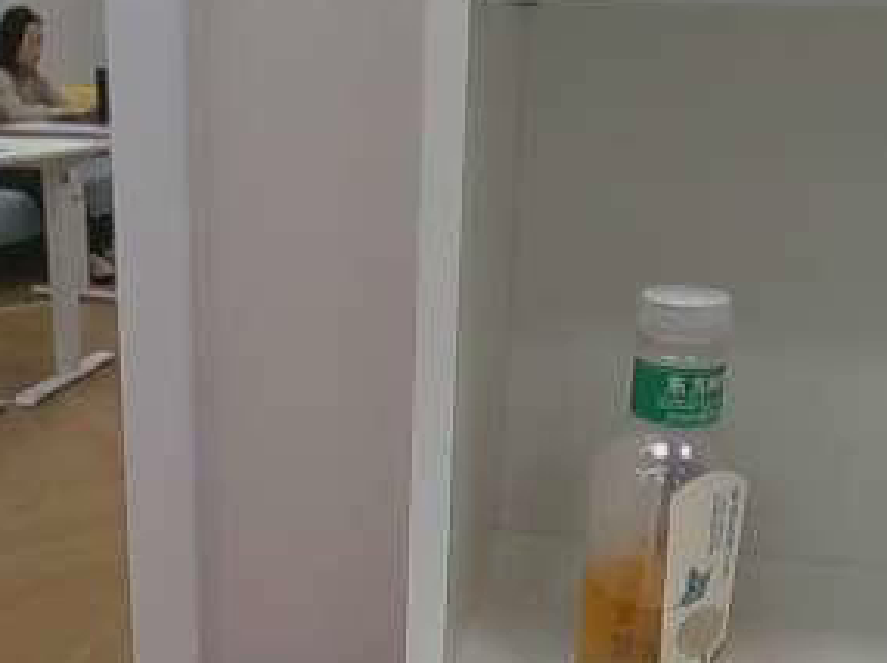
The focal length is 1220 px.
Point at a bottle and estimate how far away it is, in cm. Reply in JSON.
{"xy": [665, 522], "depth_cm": 53.7}
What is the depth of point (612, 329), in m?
0.745
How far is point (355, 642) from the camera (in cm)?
86.0
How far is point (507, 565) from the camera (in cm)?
74.6
